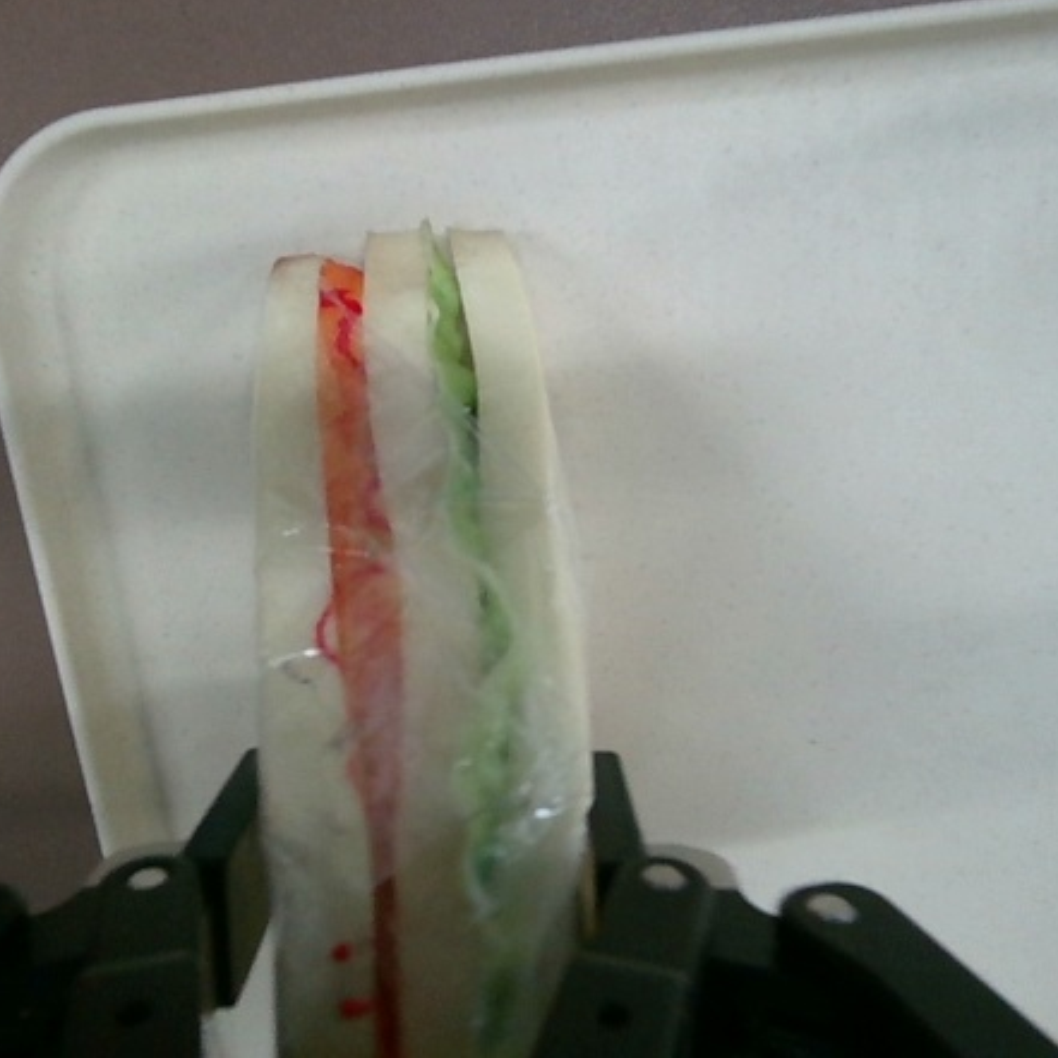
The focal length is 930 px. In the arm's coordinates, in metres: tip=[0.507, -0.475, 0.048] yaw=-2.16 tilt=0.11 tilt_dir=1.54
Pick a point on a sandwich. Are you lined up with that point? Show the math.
Sandwich: at (413, 672)
Spot straight below the gripper: (436, 792)
Error right in the image ≈ 0.004 m
Error up in the image ≈ 0.036 m
Image right, in the arm's axes = (cos(yaw), sin(yaw)) = (cos(-2.16), sin(-2.16)) = (-0.556, -0.831)
Image up, in the arm's axes = (-sin(yaw), cos(yaw)) = (0.831, -0.556)
Move = error right × image right + error up × image up = 0.004 × (-0.556, -0.831) + 0.036 × (0.831, -0.556) = (0.028, -0.023) m
Goal = tip + move = (0.507, -0.475) + (0.028, -0.023) = (0.535, -0.498) m
Distance to move = √(0.028² + (-0.023)²) = 0.036 m
Lined up (within 0.02 m)? 0.036 ≥ 0.02, so no
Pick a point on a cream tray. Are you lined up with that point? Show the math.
Cream tray: at (884, 389)
Spot straight below the gripper: (436, 792)
Error right in the image ≈ 0.085 m
Error up in the image ≈ 0.066 m
Image right, in the arm's axes = (cos(yaw), sin(yaw)) = (cos(-2.16), sin(-2.16)) = (-0.556, -0.831)
Image up, in the arm's axes = (-sin(yaw), cos(yaw)) = (0.831, -0.556)
Move = error right × image right + error up × image up = 0.085 × (-0.556, -0.831) + 0.066 × (0.831, -0.556) = (0.008, -0.107) m
Goal = tip + move = (0.507, -0.475) + (0.008, -0.107) = (0.515, -0.582) m
Distance to move = √(0.008² + (-0.107)²) = 0.107 m
Lined up (within 0.02 m)? 0.107 ≥ 0.02, so no
